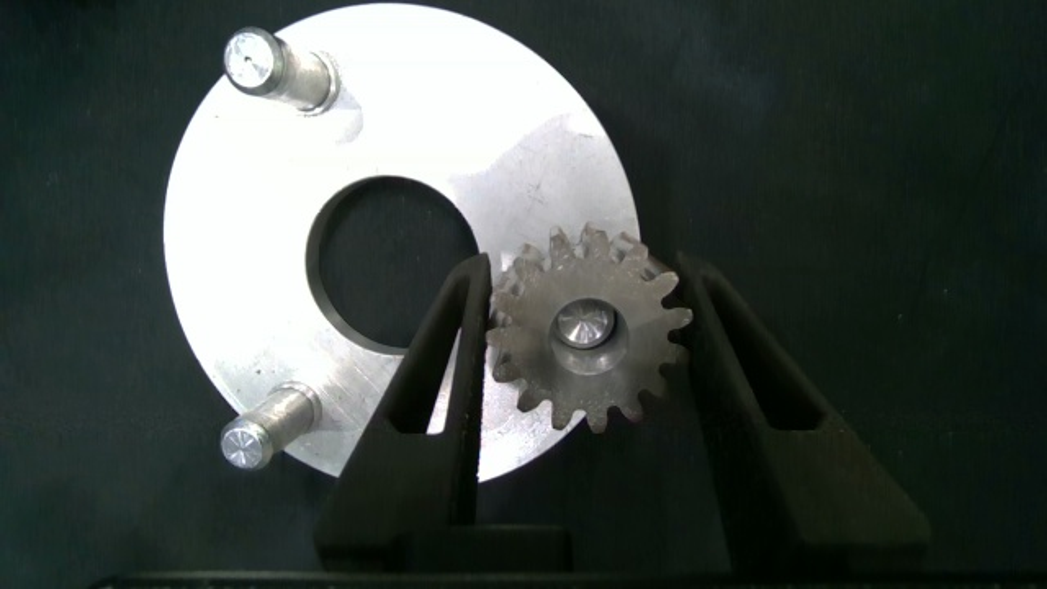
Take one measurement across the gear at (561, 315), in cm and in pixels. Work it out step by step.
Actual span ≈ 3.6 cm
Edge pixels: (499, 280), (657, 369)
Apparent span = sqrt((657 - 499)^2 + (369 - 280)^2) = 181 px
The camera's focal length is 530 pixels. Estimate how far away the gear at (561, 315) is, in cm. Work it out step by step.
Depth = focal length * actual span / apparent span = 530 * 3.6 / 181 = 10.5 cm
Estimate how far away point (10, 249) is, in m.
0.166
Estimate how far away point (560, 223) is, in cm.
13.7
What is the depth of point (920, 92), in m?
0.134
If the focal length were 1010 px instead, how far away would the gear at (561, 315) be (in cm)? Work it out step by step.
Depth = focal length * actual span / apparent span = 1010 * 3.6 / 181 = 20.1 cm
